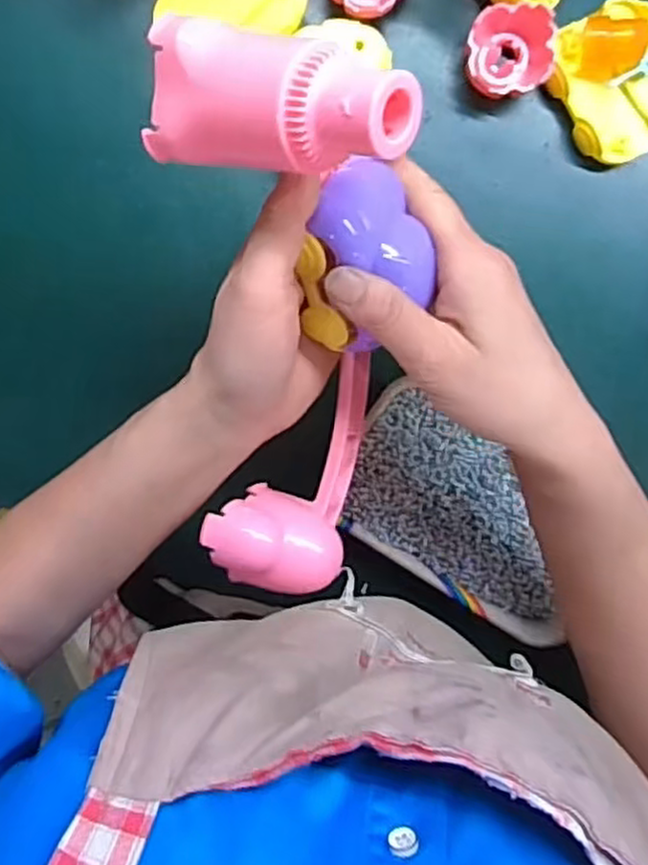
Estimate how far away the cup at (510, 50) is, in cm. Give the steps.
Edge pixels: (505, 2), (505, 98)
Real size ≈ 5.6 cm
Size in pixels = 98 − 2 = 96 px
Focal length ≈ 740 px
Depth = focal length × real size / size in pixels = 740 × 5.6 / 96 = 43.2 cm
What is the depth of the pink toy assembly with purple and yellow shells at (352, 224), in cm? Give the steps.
Edge pixels: (276, 36), (316, 594)
Real size ≈ 24.3 cm
Size in pixels = √((316 − 276)² + (594 − 36)²) = 559 px
Depth = focal length × real size / size in pixels = 740 × 24.3 / 559 = 32.2 cm
